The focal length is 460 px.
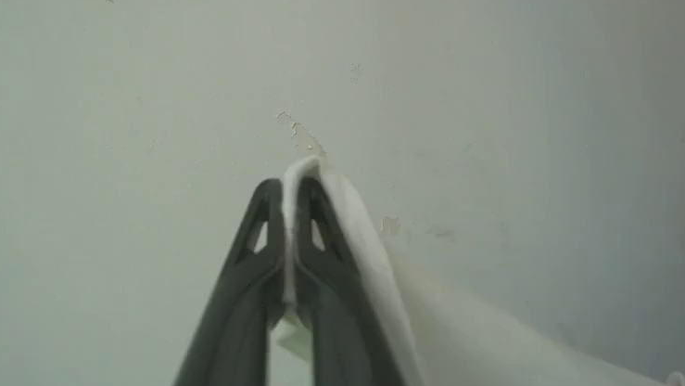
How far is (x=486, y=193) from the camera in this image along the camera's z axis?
0.47m

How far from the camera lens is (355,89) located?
0.41 m

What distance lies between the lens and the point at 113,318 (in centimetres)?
34.8

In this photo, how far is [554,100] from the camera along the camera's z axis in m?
0.50

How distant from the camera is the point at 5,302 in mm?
322

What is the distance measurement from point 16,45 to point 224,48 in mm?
154

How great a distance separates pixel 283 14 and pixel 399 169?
0.18 m

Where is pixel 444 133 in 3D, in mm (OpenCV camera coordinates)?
(99, -60, 458)

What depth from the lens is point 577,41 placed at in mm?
512

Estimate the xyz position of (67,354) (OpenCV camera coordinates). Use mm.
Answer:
(-204, 120, 340)

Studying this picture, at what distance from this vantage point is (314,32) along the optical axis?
39.1cm

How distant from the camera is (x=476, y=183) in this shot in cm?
46.9

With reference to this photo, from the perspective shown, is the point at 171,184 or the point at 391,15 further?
the point at 391,15

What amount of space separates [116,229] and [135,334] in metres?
0.08

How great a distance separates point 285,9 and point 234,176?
0.15 meters

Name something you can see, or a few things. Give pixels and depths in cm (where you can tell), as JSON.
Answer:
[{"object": "white sleeve cloth", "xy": [501, 361]}, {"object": "pale scuffed wall", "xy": [84, 34], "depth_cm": 32.1}]

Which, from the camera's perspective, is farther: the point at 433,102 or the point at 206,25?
the point at 433,102

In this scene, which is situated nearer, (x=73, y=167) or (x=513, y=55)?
(x=73, y=167)
